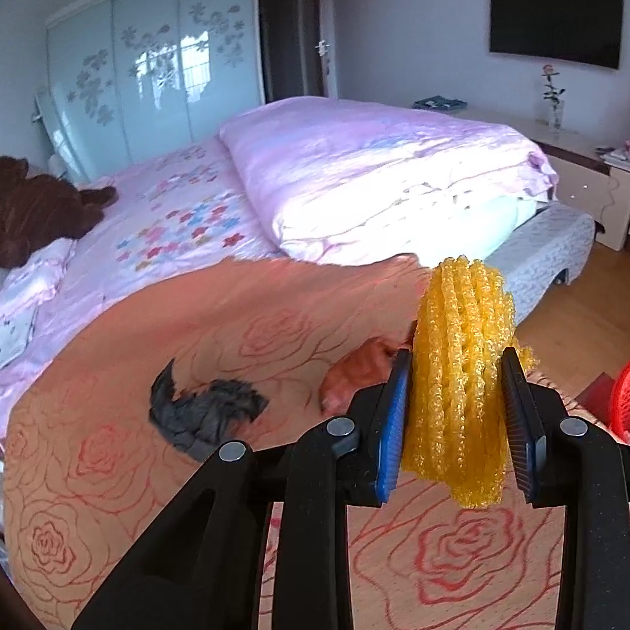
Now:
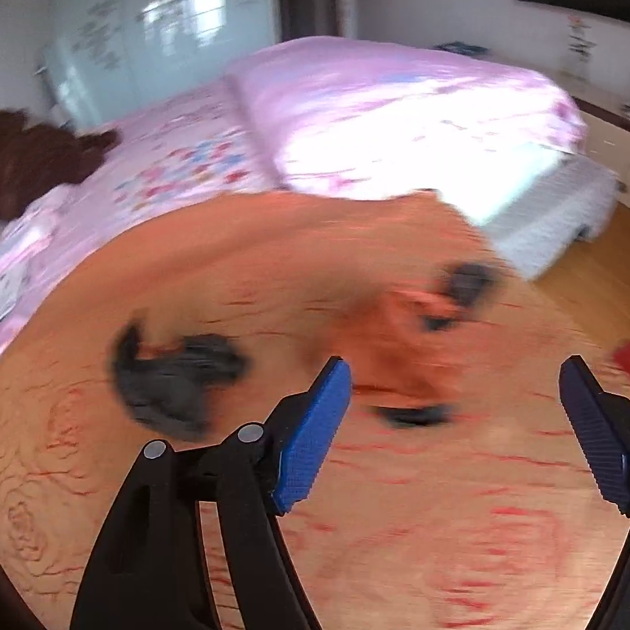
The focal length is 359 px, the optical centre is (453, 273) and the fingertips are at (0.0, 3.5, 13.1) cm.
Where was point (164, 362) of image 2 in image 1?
[199, 398]
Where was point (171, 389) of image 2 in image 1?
[205, 420]
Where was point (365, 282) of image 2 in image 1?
[359, 336]
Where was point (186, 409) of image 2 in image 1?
[217, 439]
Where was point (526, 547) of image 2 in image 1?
[491, 537]
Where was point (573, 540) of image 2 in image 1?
[533, 532]
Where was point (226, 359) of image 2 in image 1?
[247, 399]
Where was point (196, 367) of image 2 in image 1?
[225, 403]
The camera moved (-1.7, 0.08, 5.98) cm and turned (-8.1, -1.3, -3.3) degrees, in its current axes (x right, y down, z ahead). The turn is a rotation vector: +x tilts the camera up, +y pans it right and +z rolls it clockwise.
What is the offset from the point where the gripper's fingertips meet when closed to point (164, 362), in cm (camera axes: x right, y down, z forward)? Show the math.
Same point in image 1: (199, 398)
Lens distortion: too large to triangulate
Depth: about 13.6 cm
Right of the camera: about -14.8 cm
Down from the camera: about 4.6 cm
From the fingertips = (right, down, depth) - fingertips = (-14.8, 4.6, 13.6) - (0.0, 3.5, 13.1) = (-14.8, 1.1, 0.5) cm
Is that point where the fingertips would close? no
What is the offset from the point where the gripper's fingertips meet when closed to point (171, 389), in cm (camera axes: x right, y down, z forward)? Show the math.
Same point in image 1: (205, 420)
Lens distortion: too large to triangulate
Depth: about 13.6 cm
Right of the camera: about -14.7 cm
Down from the camera: about 6.0 cm
From the fingertips = (right, down, depth) - fingertips = (-14.7, 6.0, 13.6) - (0.0, 3.5, 13.1) = (-14.7, 2.5, 0.5) cm
Is that point where the fingertips would close? no
